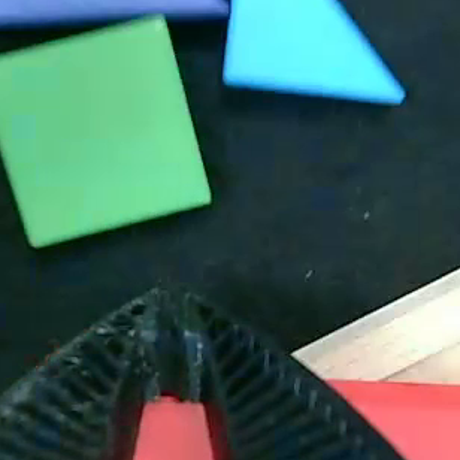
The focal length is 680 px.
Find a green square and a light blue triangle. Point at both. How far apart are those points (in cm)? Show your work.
Green square: at (94, 127), depth: about 12.7 cm
Light blue triangle: at (294, 18), depth: about 13.3 cm
Offset in the image plane: about 4.4 cm
Depth offset = 13.3 - 12.7 = 0.6 cm
Straight-line distance = sqrt(offset in the image plane^2 + depth offset^2) = sqrt(4.4^2 + 0.6^2) = 4.4 cm
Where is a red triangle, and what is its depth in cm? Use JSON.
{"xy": [429, 415], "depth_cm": 13.8}
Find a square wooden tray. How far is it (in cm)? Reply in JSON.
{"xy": [406, 326], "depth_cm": 14.2}
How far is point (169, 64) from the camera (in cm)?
12.8
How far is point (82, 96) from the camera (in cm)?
12.7
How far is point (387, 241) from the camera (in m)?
0.145
